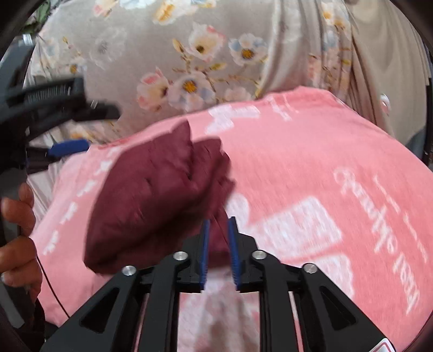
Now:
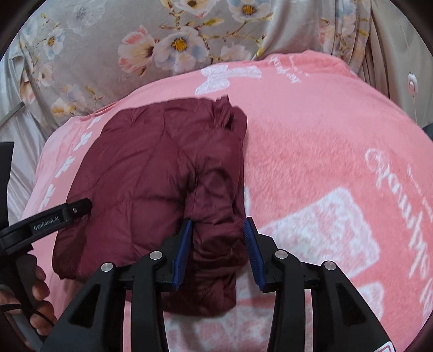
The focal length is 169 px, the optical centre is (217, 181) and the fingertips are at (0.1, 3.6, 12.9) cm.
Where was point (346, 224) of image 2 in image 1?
[314, 218]
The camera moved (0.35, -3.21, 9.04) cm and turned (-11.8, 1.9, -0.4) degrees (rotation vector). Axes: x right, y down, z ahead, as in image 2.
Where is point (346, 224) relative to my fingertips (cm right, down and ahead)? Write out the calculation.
Same point in image 1: (314, 218)
Lens distortion: too large to triangulate
Depth ≈ 12.3 cm
Right of the camera ≈ 12.4 cm
Down from the camera ≈ 4.1 cm
Offset = (right, down, depth) − fingertips = (12.4, 4.1, 12.3) − (0.1, 3.6, 12.9) = (12.3, 0.5, -0.6) cm
Between the fingers? no
